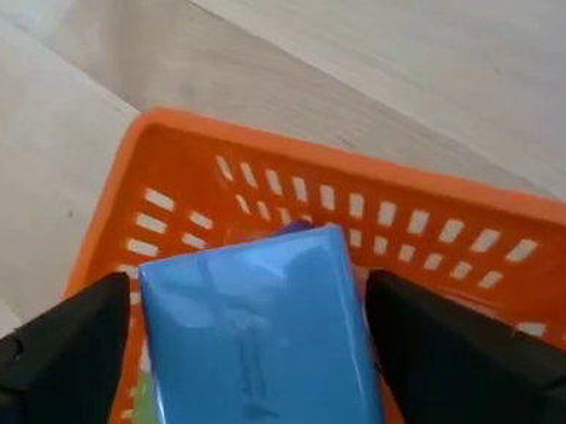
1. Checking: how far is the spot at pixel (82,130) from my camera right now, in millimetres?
184 millimetres from the camera.
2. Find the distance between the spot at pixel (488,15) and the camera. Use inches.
It's about 6.5 inches away.
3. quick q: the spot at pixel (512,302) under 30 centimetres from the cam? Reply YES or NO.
YES
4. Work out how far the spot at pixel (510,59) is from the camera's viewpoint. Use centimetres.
Somewhere near 16.0 centimetres.
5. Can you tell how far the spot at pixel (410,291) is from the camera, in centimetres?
It's 9.7 centimetres away.
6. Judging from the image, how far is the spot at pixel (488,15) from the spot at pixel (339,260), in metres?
~0.115 metres
